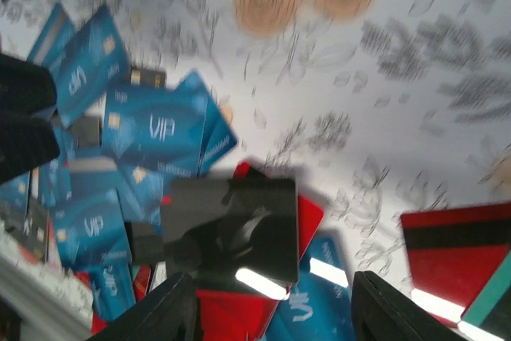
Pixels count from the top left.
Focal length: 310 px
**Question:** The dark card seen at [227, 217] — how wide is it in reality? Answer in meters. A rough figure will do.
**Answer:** 0.06 m.

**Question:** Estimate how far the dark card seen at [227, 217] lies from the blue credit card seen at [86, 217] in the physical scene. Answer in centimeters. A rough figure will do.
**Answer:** 13 cm.

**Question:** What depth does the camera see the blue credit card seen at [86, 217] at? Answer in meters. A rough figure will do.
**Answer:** 0.24 m.

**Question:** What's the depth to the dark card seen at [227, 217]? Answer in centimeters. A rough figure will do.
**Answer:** 17 cm.

